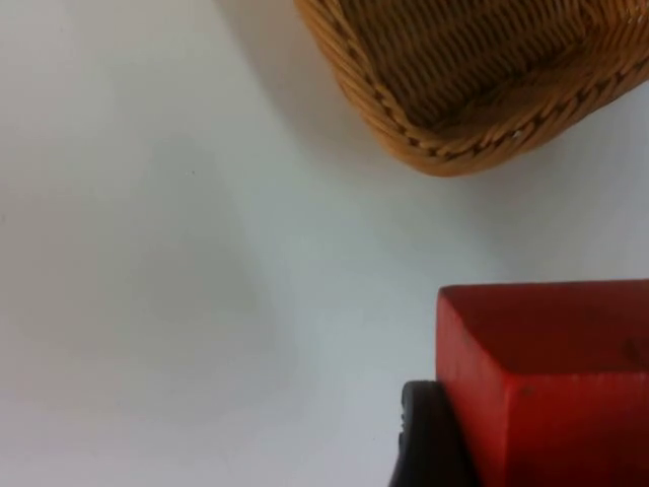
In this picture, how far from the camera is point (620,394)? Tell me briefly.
It's 76 mm away.
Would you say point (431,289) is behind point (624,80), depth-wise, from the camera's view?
Yes
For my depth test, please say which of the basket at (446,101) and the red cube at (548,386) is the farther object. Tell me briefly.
The basket is deeper.
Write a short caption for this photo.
A brown wicker basket and a blocky red object over a plain white surface.
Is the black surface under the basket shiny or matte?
The surface under the basket is actually white or pale grey, not black.
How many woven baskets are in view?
There is one woven basket in view.
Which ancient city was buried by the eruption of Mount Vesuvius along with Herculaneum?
Pompeii
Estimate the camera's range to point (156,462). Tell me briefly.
About 271 mm.
